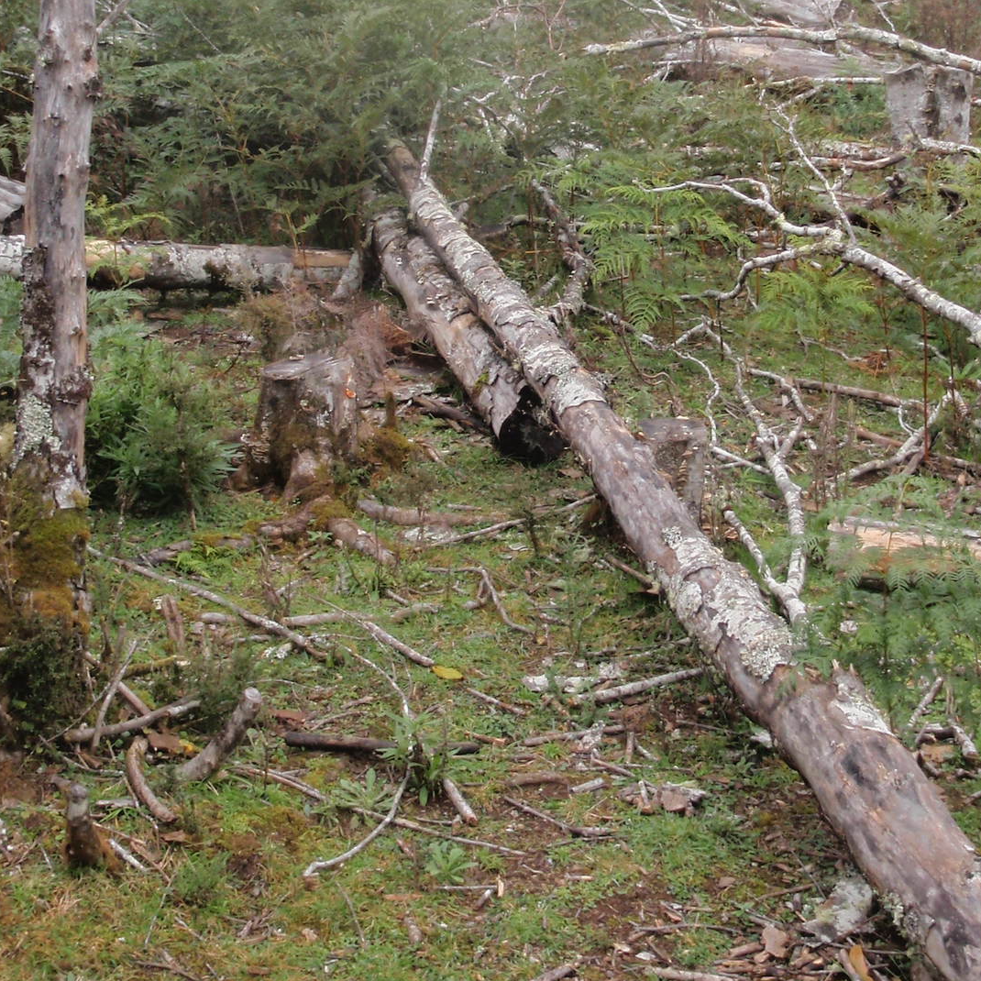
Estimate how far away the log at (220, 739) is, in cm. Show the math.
Endpoints: (261, 692), (182, 785)
Actual span ≈ 21.7 cm
Apparent span = √((261 - 182)² + (785 - 692)²) = 122 px
Focal length ≈ 1900 px
Depth = focal length · actual span / apparent span = 1900 · 21.7 / 122 = 338.0 cm
